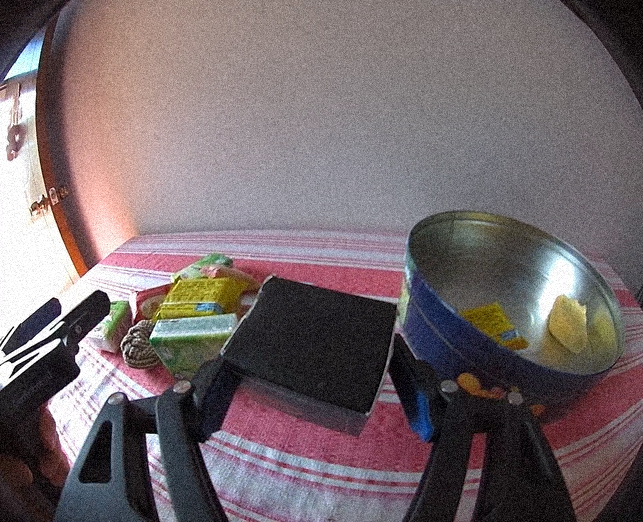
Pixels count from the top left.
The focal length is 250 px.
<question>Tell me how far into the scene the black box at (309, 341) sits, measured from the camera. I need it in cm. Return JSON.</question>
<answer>{"result_cm": 9.1}</answer>
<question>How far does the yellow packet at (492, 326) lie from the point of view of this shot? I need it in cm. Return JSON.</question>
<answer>{"result_cm": 16.5}</answer>
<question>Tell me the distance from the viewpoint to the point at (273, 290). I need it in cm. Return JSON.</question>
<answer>{"result_cm": 11.2}</answer>
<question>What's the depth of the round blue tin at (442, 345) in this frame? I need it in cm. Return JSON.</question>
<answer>{"result_cm": 14.7}</answer>
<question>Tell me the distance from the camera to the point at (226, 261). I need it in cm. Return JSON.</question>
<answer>{"result_cm": 28.9}</answer>
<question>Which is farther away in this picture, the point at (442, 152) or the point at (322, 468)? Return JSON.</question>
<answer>{"result": "point at (442, 152)"}</answer>
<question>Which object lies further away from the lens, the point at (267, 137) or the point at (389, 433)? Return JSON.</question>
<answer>{"result": "point at (267, 137)"}</answer>
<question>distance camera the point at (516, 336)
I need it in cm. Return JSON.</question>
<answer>{"result_cm": 14.8}</answer>
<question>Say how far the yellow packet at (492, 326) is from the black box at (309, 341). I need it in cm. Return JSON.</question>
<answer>{"result_cm": 17.1}</answer>
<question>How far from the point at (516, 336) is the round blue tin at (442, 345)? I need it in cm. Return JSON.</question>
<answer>{"result_cm": 8.0}</answer>
